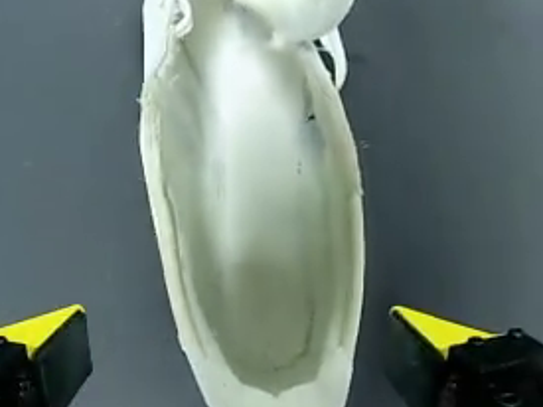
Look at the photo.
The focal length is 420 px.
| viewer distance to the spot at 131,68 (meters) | 0.233 |
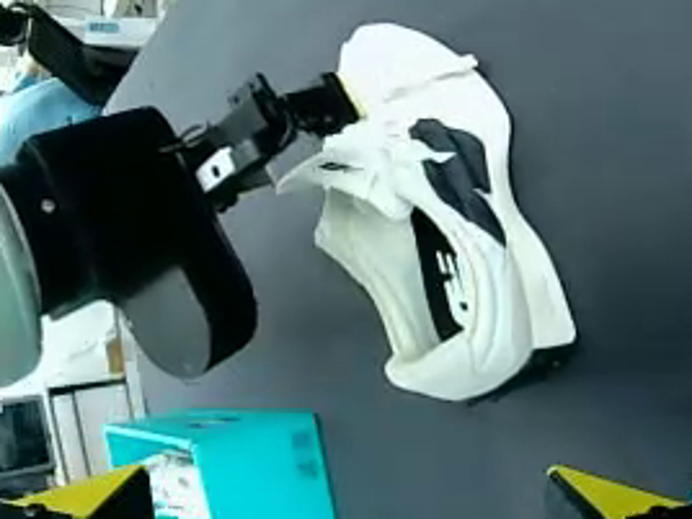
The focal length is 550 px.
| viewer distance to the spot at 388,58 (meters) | 0.375 |
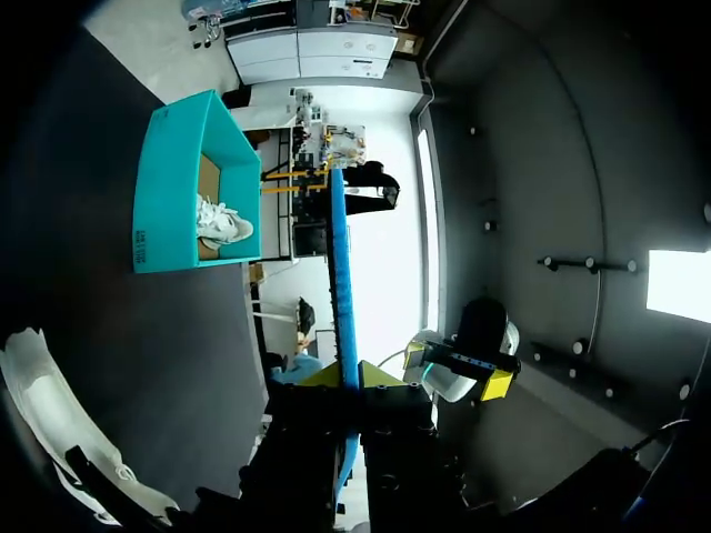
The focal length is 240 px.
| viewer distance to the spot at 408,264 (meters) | 3.364 |
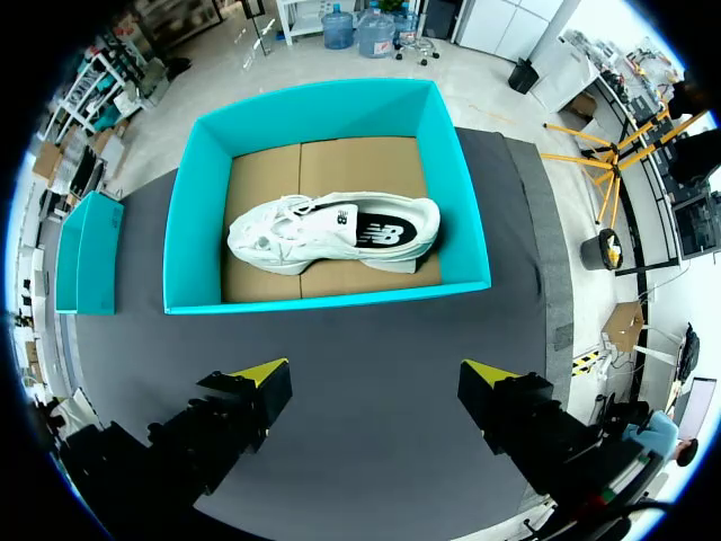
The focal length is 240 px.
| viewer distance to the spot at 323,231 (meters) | 0.254 |
